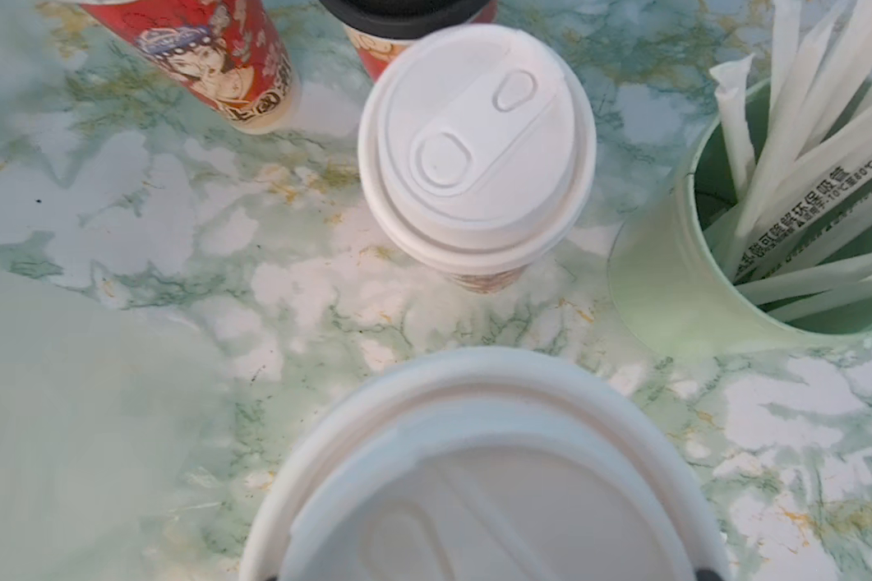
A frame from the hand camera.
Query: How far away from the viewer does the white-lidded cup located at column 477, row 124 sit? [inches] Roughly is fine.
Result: 8 in.
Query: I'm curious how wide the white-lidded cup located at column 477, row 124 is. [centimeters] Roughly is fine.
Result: 9 cm.
